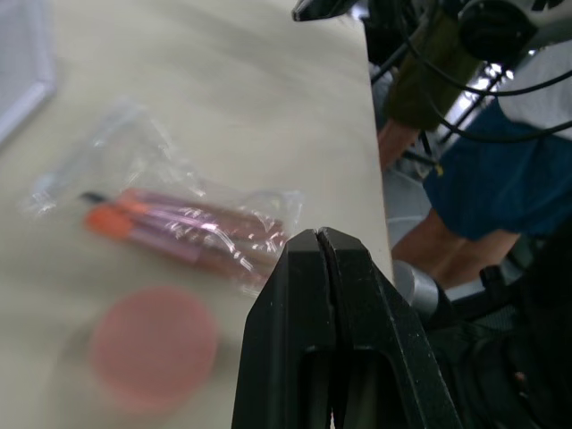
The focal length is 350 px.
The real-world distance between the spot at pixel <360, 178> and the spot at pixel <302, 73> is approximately 0.162 meters.
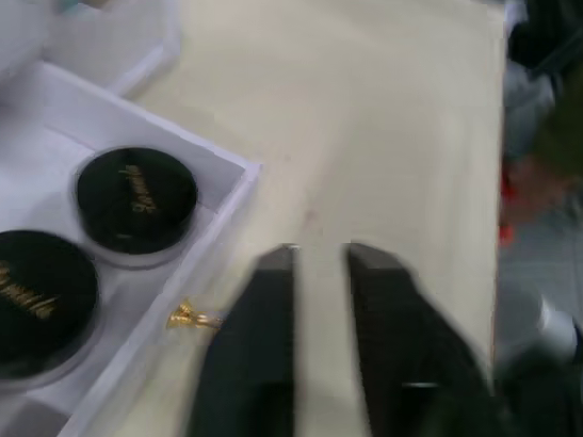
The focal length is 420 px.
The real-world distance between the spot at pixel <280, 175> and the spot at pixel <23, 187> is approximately 0.141 meters.
